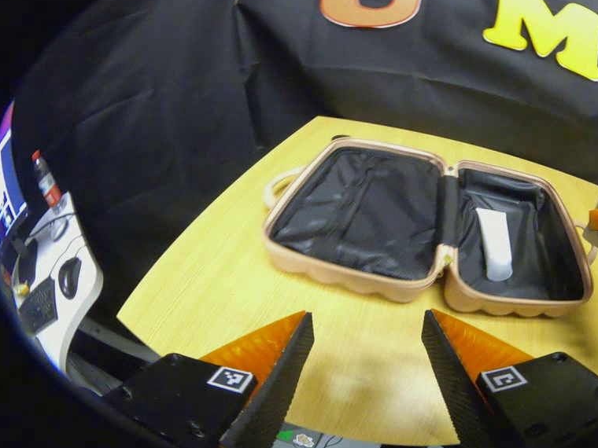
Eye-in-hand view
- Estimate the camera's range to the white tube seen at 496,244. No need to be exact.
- Approximately 27 cm.
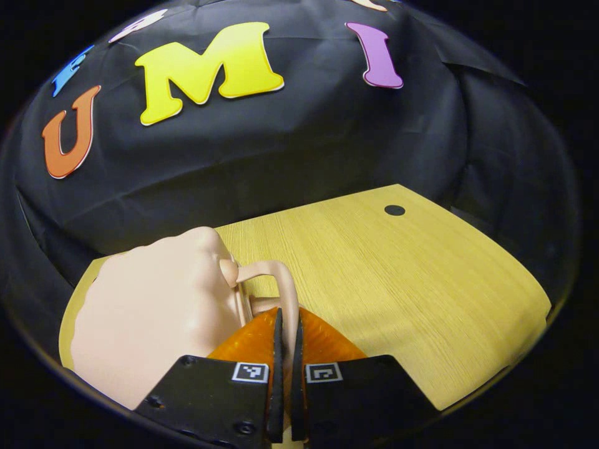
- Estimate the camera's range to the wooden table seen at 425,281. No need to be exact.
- Approximately 26 cm.
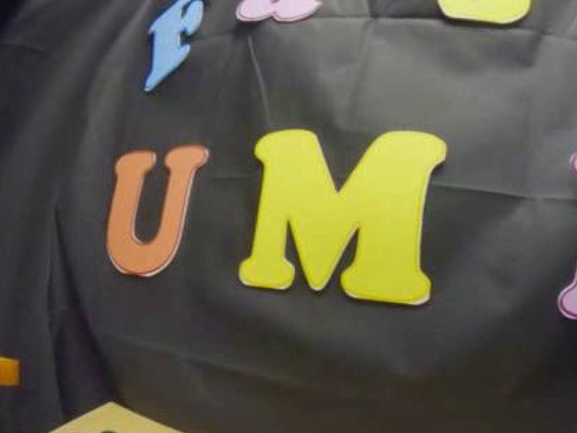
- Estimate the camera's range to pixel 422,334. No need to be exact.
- Approximately 73 cm.
